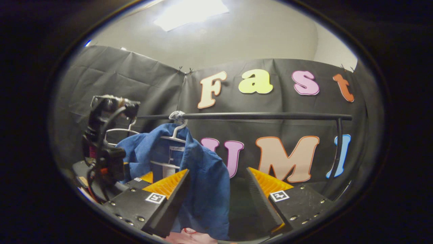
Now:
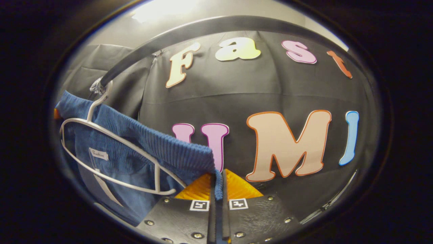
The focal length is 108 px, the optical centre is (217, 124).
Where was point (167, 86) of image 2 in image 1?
[199, 107]
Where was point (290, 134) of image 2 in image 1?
[284, 152]
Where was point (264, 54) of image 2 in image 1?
[275, 89]
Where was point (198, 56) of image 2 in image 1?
[224, 84]
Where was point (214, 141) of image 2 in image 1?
[233, 153]
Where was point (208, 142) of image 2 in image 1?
[228, 153]
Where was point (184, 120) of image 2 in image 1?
[211, 136]
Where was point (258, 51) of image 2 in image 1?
[271, 86]
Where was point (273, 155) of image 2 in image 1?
[271, 165]
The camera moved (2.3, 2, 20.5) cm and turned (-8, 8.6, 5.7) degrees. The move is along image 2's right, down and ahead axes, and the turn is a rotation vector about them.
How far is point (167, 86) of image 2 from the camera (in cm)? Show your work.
Match in image 1: (199, 107)
Lens distortion: too large to triangulate
Estimated depth ≈ 61.0 cm
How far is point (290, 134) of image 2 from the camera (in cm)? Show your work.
Match in image 1: (284, 152)
Lens distortion: too large to triangulate
Estimated depth ≈ 30.7 cm
